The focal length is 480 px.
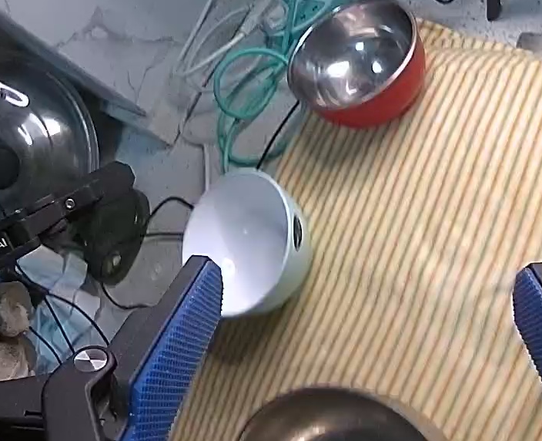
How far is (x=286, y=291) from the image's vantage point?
1.098ft

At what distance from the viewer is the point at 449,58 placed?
0.35 m

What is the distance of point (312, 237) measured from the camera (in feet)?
1.23

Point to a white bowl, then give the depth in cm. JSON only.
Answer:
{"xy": [251, 244], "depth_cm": 38.7}

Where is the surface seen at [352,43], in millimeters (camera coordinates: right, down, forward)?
(64, -142, 365)

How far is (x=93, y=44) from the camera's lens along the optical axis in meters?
0.50

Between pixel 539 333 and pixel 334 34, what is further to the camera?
pixel 334 34

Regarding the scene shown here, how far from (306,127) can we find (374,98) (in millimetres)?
100

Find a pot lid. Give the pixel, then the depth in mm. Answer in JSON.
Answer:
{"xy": [8, 132], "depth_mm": 596}

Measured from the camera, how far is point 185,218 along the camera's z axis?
1.751 ft

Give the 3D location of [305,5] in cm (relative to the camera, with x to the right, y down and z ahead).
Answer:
(3.1, -23.0, 48.2)

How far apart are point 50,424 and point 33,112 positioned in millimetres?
651

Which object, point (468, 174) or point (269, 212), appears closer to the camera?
point (468, 174)

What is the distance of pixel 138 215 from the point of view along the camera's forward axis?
1.912ft

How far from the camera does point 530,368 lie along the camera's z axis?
0.810 feet

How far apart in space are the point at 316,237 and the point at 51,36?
361 mm

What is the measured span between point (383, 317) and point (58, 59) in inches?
17.46

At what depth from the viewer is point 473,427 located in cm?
25.8

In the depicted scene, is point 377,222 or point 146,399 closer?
point 146,399
